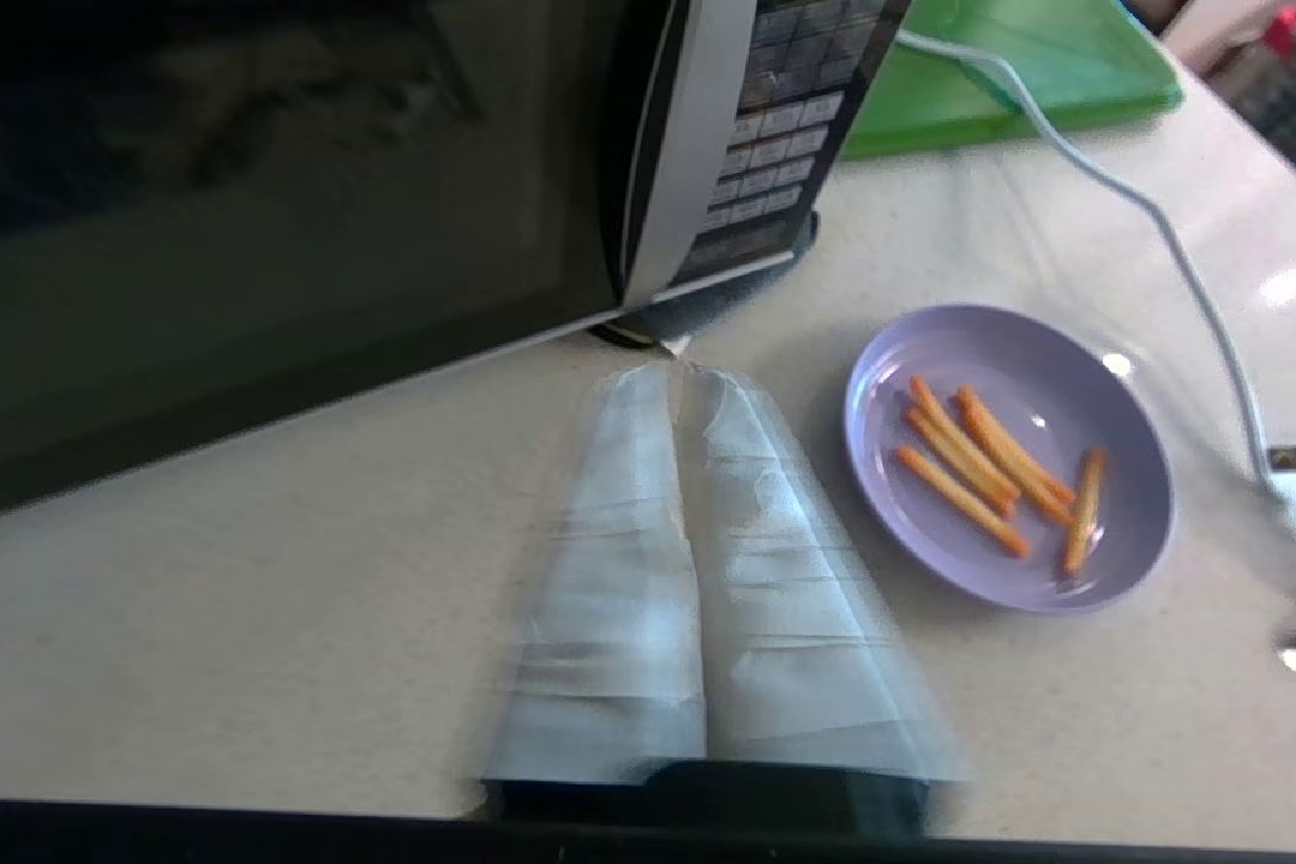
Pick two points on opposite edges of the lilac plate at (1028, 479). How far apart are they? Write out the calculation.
Physical size ≈ 19.7 cm
Endpoints: (881, 332), (1133, 584)
Size in pixels = sqrt((1133 - 881)^2 + (584 - 332)^2) = 356 px
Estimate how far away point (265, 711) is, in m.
0.35
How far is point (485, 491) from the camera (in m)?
0.41
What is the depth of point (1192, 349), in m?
0.51
